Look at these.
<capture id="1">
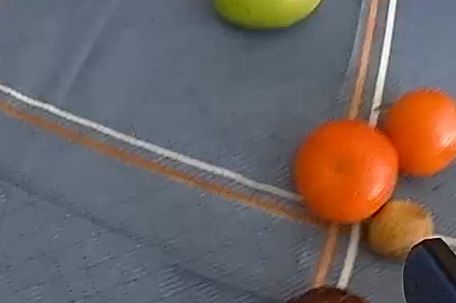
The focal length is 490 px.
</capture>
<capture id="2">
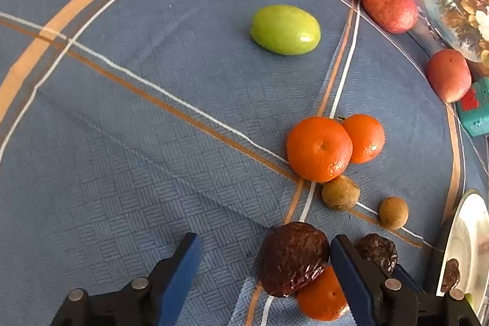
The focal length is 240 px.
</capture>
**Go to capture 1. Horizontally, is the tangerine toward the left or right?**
Right.

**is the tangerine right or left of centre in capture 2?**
Right.

